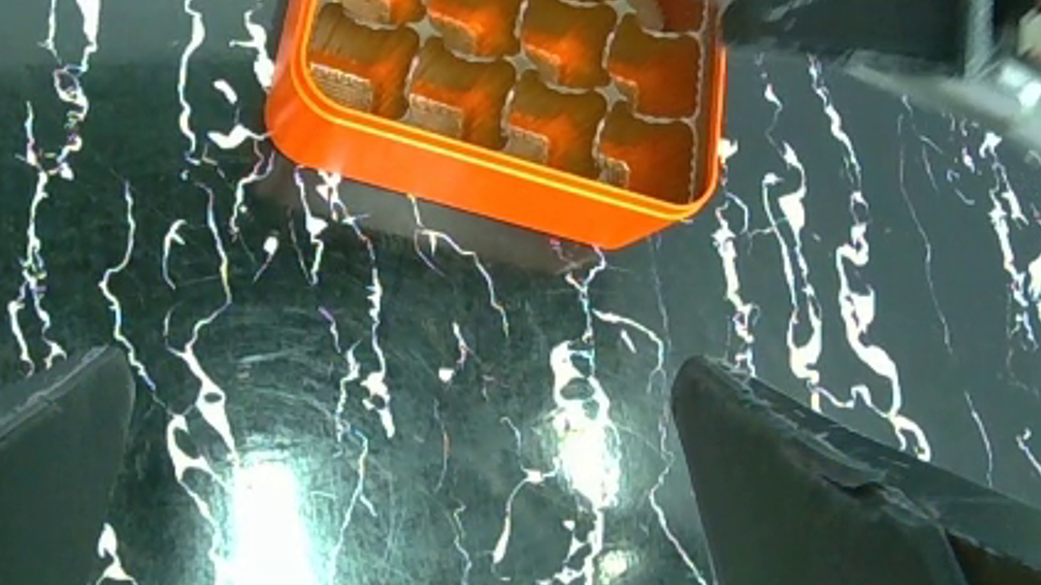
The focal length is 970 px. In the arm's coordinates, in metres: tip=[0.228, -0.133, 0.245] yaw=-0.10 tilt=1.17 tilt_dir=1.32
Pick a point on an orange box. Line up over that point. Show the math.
Orange box: pixel (667, 191)
Going straight down, the gripper lands at: (200, 470)
Error right in the image ≈ 0.186 m
Error up in the image ≈ 0.123 m
Image right, in the arm's axes = (cos(yaw), sin(yaw)) = (cos(-0.10), sin(-0.10)) = (0.995, -0.100)
Image up, in the arm's axes = (-sin(yaw), cos(yaw)) = (0.100, 0.995)
Move = error right · image right + error up · image up = 0.186 · (0.995, -0.100) + 0.123 · (0.100, 0.995) = (0.197, 0.104) m
Target = tip + move = (0.228, -0.133) + (0.197, 0.104) = (0.425, -0.029) m
Length of the move = √(0.197² + 0.104²) = 0.223 m
Lined up before moving (within 0.02 m)? 0.223 ≥ 0.02, so no
